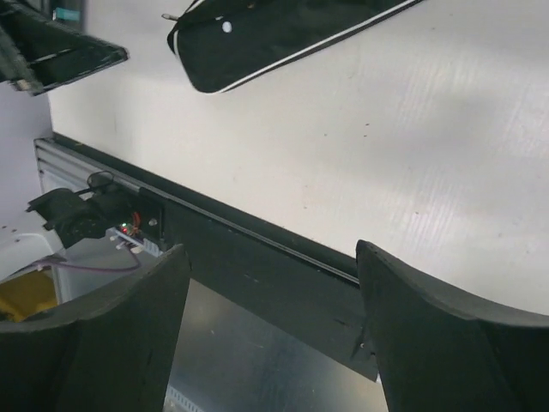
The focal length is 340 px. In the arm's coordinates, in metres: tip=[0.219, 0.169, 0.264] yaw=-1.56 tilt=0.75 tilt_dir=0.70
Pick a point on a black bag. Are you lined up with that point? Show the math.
Black bag: at (227, 42)
Going straight down, the gripper lands at: (396, 160)
Gap right in the image ≈ -0.199 m
Gap up in the image ≈ 0.126 m
Image right, in the arm's axes = (cos(yaw), sin(yaw)) = (cos(-1.56), sin(-1.56)) = (0.011, -1.000)
Image up, in the arm's axes = (-sin(yaw), cos(yaw)) = (1.000, 0.011)
Move = gap right × image right + gap up × image up = -0.199 × (0.011, -1.000) + 0.126 × (1.000, 0.011) = (0.124, 0.200) m
Target = tip + move = (0.219, 0.169) + (0.124, 0.200) = (0.343, 0.369) m
Distance to move = √(0.124² + 0.200²) = 0.235 m
Lined up (within 0.02 m)? 0.235 ≥ 0.02, so no
